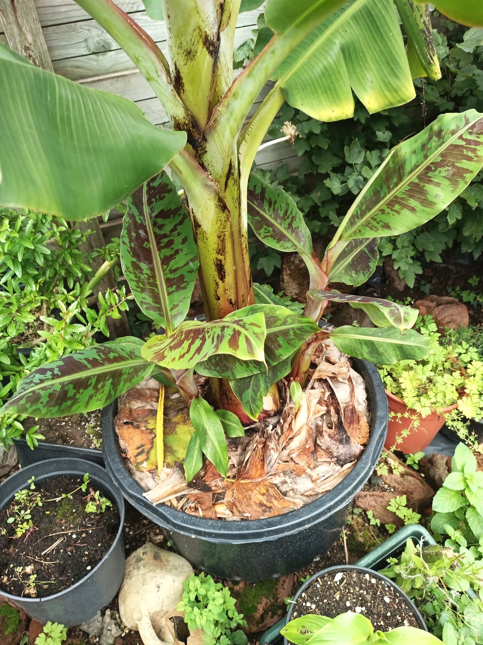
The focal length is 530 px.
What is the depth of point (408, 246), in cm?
135.7
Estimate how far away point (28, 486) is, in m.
1.030
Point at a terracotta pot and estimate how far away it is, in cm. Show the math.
Position in the image: (405, 423)
Edge pixels: (387, 427), (444, 424)
Span in the image = sqrt((444 - 387)^2 + (427 - 424)^2) = 57 px
Actual span: about 12.6 cm
Distance = focal length * actual span / span in the image = 530 * 12.6 / 57 = 117.2 cm
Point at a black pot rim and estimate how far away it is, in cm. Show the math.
Position in the image: (255, 525)
Edge pixels: (135, 505), (377, 461)
Span in the image = sqrt((377 - 135)^2 + (505 - 461)^2) = 246 px
Actual span: about 36.8 cm
Distance = focal length * actual span / span in the image = 530 * 36.8 / 246 = 79.3 cm
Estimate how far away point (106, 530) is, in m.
0.986
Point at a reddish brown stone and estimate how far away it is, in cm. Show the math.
Position in the image: (444, 311)
Edge pixels: (415, 302), (469, 319)
Span in the image = sqrt((469 - 415)^2 + (319 - 302)^2) = 57 px
Actual span: about 14.5 cm
Distance = focal length * actual span / span in the image = 530 * 14.5 / 57 = 134.8 cm
